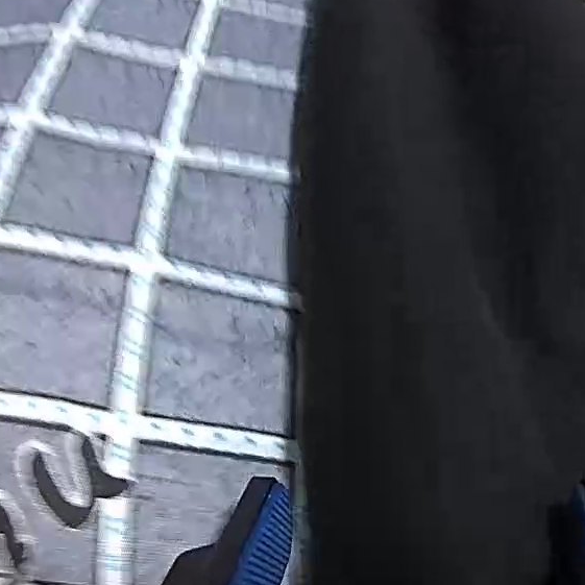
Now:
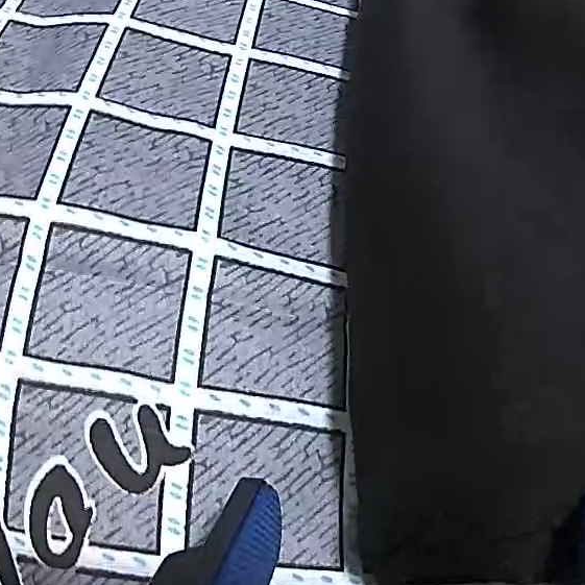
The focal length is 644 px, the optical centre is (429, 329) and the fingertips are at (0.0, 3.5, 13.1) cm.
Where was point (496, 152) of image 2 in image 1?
[454, 156]
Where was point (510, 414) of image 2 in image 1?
[479, 431]
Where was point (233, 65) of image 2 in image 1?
[181, 76]
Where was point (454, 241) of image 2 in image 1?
[406, 251]
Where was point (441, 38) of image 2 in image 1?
[398, 38]
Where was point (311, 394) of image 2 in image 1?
[258, 422]
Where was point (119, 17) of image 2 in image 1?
[68, 31]
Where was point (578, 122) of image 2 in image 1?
[543, 121]
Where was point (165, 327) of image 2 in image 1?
[103, 352]
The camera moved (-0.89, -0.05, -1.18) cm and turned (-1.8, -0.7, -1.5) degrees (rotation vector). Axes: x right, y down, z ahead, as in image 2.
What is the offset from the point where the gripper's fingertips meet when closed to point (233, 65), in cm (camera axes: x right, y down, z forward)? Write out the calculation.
Match in image 1: (181, 76)
Lens distortion: too large to triangulate
Estimated depth ≈ 18.8 cm
Right of the camera ≈ -6.3 cm
Down from the camera ≈ -8.5 cm
From the fingertips = (right, down, depth) - fingertips = (-6.3, -8.5, 18.8) - (0.0, 3.5, 13.1) = (-6.3, -12.0, 5.7) cm
Between the fingers? no
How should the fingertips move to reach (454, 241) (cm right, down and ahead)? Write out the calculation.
Match in image 1: (406, 251)
Lens distortion: small
Corrected for the turn = (406, 251) rotated by (1.8, 0.7, 1.5) degrees = (416, 230)
Shift in x = 416 - 454 = -38 px
Pixels from centre = 416 - 429 = -13 px
Depth = (focal length * move right - pixels from centre * move ahead) / shift = (644 * (-0.89) - (-13) * (-1.18)) / (-38) = (-573.16 - 15.34) / (-38) = -588.5 / (-38) = 15.5 cm
Right of the camera = (x - centre x) * depth / focal length = (454 - 429) * 15.5 / 644 = 0.6 cm
Down from the camera = (y - centre y) * depth / focal length = (241 - 329) * 15.5 / 644 = -2.1 cm
From the fingertips = (right, down, depth) - fingertips = (0.6, -2.1, 15.5) - (0.0, 3.5, 13.1) = (0.6, -5.6, 2.4) cm
Between the fingers? no
